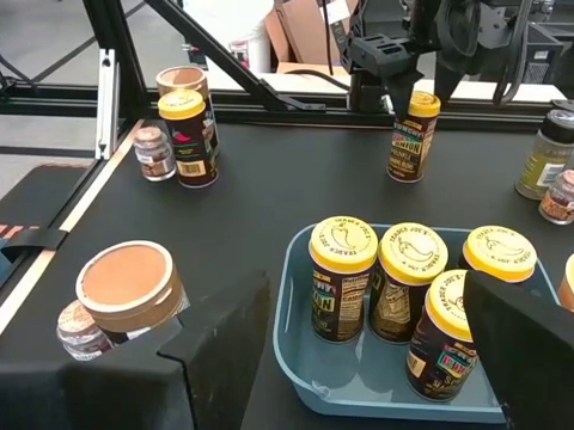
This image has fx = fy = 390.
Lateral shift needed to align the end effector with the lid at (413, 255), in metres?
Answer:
right: 0.045m
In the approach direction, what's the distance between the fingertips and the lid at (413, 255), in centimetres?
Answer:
15.5cm
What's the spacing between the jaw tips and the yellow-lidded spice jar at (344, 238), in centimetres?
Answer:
17.3cm
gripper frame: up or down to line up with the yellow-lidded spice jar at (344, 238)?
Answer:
down
